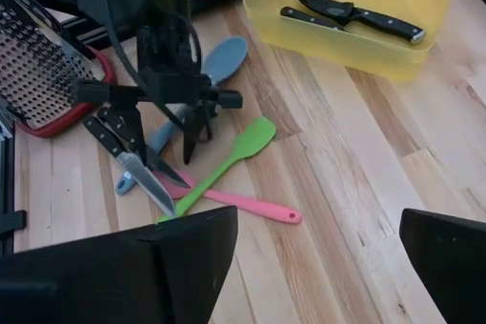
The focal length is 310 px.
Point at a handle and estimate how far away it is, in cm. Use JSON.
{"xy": [384, 23], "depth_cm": 43.4}
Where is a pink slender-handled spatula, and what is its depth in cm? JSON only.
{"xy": [273, 211], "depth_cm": 36.0}
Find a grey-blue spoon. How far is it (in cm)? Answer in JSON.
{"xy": [224, 61], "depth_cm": 44.5}
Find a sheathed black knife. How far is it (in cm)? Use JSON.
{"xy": [342, 12], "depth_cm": 44.9}
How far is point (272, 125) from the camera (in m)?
0.409
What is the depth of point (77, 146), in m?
0.445
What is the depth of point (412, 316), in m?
0.307
